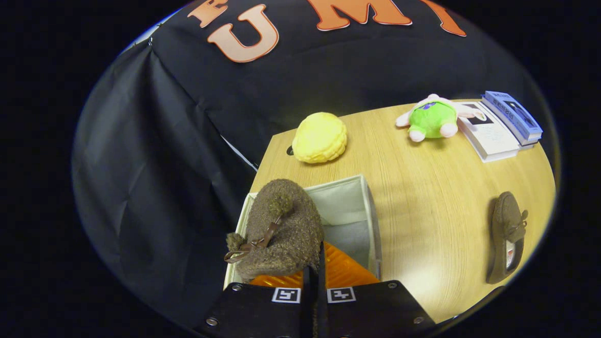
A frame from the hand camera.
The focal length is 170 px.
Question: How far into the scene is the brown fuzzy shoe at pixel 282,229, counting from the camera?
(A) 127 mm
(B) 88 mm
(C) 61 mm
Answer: A

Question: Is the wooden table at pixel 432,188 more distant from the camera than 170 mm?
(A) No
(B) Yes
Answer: B

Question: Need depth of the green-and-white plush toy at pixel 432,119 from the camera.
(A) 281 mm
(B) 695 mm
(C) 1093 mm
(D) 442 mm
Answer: A

